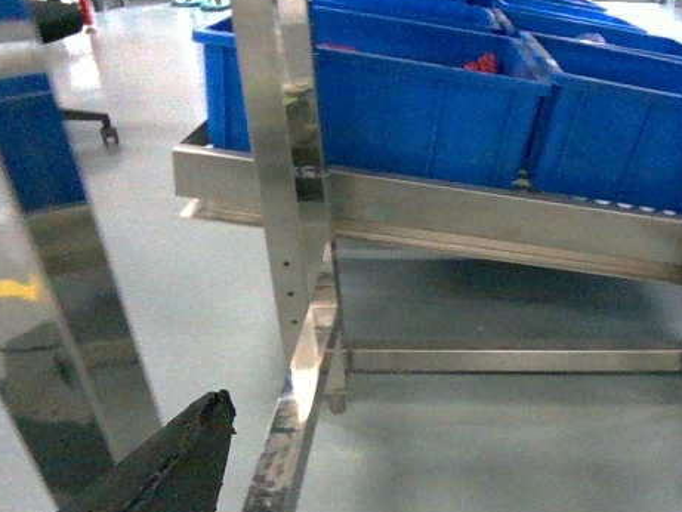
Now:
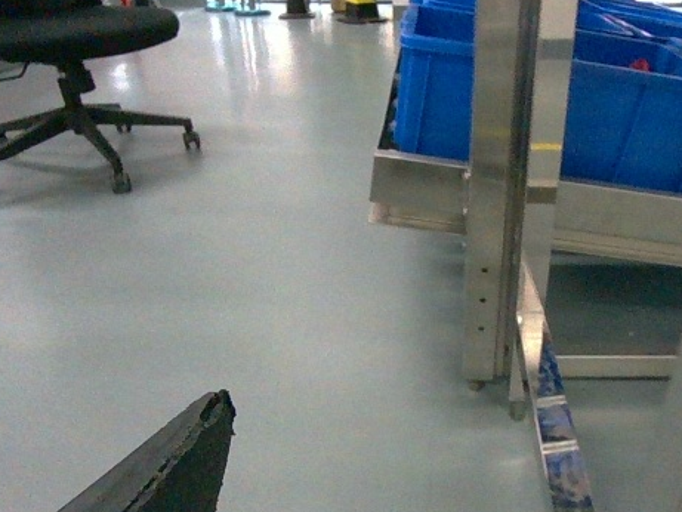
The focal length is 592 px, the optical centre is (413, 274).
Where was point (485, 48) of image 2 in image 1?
[246, 44]
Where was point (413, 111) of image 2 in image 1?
[216, 106]
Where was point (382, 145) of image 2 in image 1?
[190, 139]
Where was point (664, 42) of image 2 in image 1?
[517, 36]
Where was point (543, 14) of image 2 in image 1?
[277, 8]
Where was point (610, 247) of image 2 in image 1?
[423, 241]
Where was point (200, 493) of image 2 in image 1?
on the gripper
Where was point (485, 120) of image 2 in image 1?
[259, 115]
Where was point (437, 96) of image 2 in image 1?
[234, 91]
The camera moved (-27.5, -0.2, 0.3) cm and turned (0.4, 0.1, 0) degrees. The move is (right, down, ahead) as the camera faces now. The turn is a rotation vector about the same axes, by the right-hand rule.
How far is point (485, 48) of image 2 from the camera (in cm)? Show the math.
Match in image 1: (246, 44)
Lens distortion: small
Without the rotation = (246, 44) rotated by (-0.4, -0.1, 0) degrees = (245, 49)
Shift in x = 245 − 485 = -240 px
Pixels from centre = 245 − 413 = -168 px
Depth = (focal length × move right − pixels from centre × move ahead) / shift = (592 × (-27.5) − (-168) × 0.3) / (-240) = (-16280 − (-50.4)) / (-240) = -16229.6 / (-240) = 67.6 cm
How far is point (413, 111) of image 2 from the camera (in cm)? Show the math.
Match in image 1: (216, 106)
Lens distortion: small
Without the rotation = (216, 106) rotated by (-0.4, -0.1, 0) degrees = (215, 110)
Shift in x = 215 − 413 = -198 px
Pixels from centre = 215 − 413 = -198 px
Depth = (focal length × move right − pixels from centre × move ahead) / shift = (592 × (-27.5) − (-198) × 0.3) / (-198) = (-16280 − (-59.4)) / (-198) = -16220.6 / (-198) = 81.9 cm
